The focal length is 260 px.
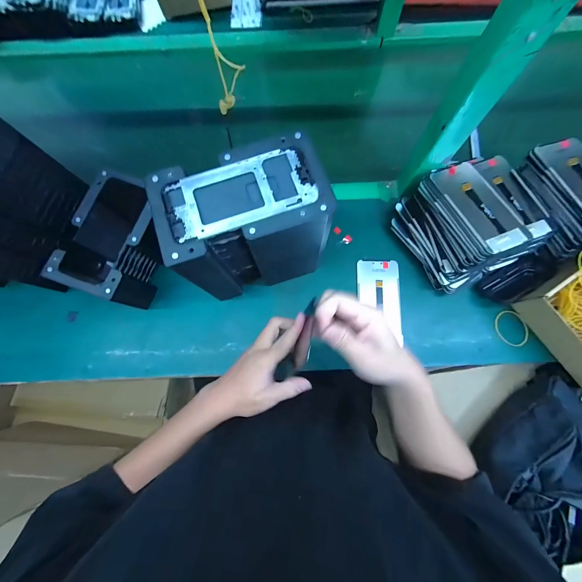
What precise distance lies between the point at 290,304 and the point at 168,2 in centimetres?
72.9

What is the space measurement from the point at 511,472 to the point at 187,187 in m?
0.585

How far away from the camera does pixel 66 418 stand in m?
0.831

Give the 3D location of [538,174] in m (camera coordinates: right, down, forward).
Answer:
(0.396, -0.186, 0.414)

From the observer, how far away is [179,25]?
1.998 ft

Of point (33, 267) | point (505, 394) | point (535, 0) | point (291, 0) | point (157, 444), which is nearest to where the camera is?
point (535, 0)

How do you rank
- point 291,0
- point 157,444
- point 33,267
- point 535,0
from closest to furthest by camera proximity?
point 535,0 < point 157,444 < point 33,267 < point 291,0

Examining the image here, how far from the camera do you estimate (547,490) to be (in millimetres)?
374

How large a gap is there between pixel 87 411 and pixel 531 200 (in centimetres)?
130.0

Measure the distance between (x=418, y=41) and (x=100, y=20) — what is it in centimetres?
71.1

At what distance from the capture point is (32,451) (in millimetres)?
521

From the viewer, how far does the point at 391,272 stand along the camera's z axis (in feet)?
1.508

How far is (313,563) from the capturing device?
20.3 centimetres

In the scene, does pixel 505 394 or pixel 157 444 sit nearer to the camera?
pixel 157 444

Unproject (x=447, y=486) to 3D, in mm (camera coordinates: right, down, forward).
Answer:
(169, 211, 280)

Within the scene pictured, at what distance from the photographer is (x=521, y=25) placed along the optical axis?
22.8 centimetres

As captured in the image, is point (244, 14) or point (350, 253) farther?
point (244, 14)

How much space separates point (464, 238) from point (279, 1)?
67.3 centimetres

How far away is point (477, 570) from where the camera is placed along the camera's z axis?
19.4 cm

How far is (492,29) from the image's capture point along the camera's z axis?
253 millimetres

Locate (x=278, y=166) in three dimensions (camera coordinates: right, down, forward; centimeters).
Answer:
(-1.4, -13.8, 28.7)

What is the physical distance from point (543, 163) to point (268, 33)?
2.053 feet
